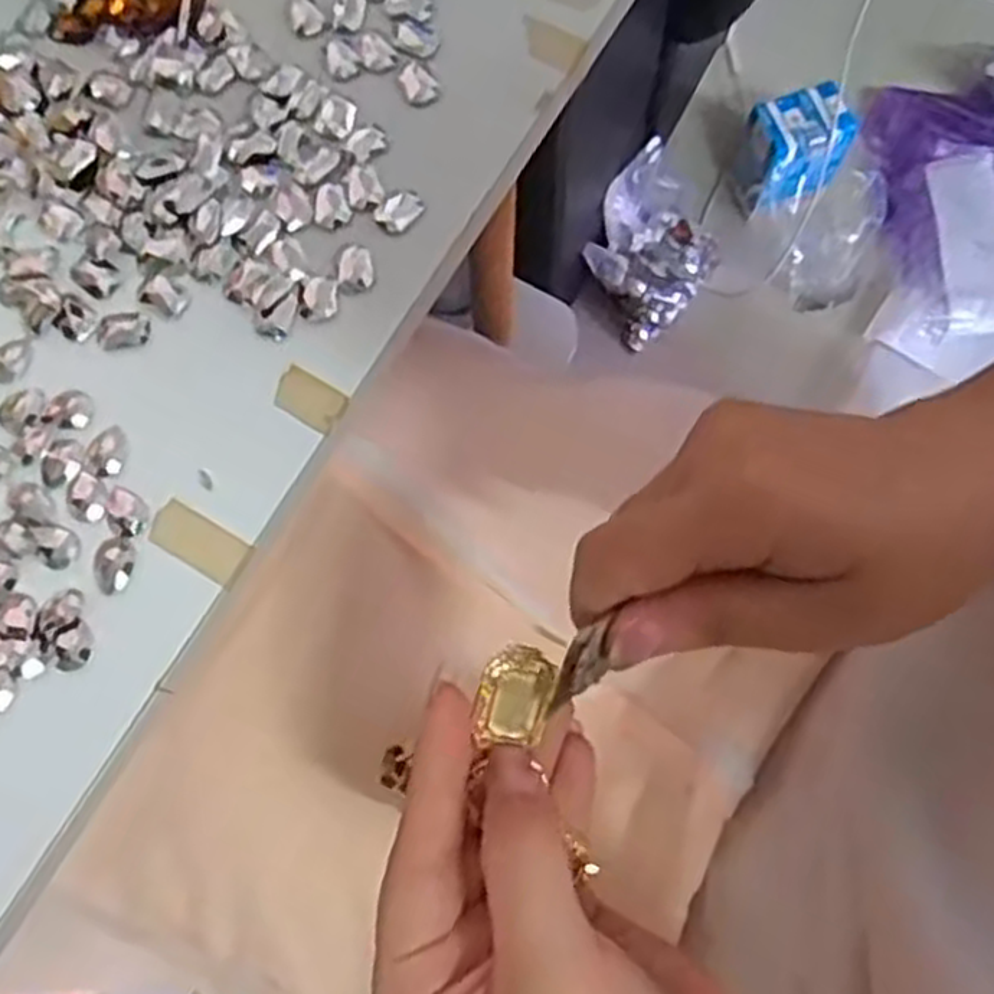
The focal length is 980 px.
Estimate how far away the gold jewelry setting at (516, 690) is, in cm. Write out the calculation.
Edges: (515, 644), (516, 746)
True span ≈ 2.5 cm
Span in the image = √((516 - 515)² + (746 - 644)²) = 102 px
Depth = focal length · true span / span in the image = 980 · 2.5 / 102 = 24.0 cm
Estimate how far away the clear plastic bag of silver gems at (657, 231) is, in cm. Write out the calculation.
Edges: (657, 137), (633, 352)
True span ≈ 18.7 cm
Span in the image = √((657 - 633)² + (352 - 137)²) = 216 px
Depth = focal length · true span / span in the image = 980 · 18.7 / 216 = 84.8 cm
